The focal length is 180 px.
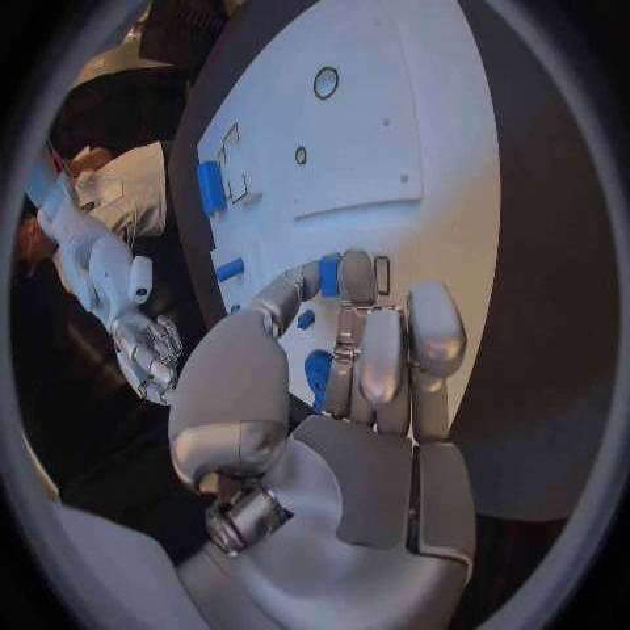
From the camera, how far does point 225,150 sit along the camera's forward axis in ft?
0.528

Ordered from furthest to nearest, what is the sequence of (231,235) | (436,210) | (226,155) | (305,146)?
(231,235), (226,155), (305,146), (436,210)

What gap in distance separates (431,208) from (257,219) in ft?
0.565

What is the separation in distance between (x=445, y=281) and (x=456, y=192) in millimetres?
47

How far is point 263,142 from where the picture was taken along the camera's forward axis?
0.467 ft

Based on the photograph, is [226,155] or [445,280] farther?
[226,155]

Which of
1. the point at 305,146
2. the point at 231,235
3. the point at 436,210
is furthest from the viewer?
the point at 231,235

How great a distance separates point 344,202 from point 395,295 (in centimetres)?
6.7

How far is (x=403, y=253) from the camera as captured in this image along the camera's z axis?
4.42 inches

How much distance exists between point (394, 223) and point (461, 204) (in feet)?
0.149

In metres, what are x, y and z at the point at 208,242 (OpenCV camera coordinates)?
(-0.218, -0.117, 0.302)

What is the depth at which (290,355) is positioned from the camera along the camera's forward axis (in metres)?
0.258

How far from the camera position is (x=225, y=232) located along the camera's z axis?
9.46 inches

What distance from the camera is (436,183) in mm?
82

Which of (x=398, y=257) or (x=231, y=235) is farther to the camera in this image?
(x=231, y=235)

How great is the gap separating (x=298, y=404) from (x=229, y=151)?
0.330m

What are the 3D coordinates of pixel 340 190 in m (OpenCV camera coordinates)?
(0.016, -0.073, 0.118)

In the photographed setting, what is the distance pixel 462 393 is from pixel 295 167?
0.219 metres

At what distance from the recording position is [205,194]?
7.59 inches

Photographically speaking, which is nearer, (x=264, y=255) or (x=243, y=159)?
(x=243, y=159)

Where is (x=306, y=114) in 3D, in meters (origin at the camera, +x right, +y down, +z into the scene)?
(-0.010, -0.128, 0.108)

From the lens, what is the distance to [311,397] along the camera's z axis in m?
0.269

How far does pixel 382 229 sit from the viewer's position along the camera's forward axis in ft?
0.375
